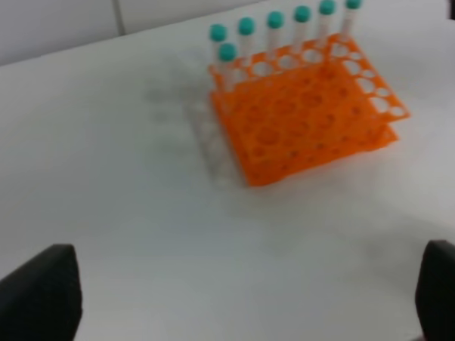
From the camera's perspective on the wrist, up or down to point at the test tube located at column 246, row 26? Up
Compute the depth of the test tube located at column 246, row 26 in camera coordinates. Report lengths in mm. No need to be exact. 503 millimeters
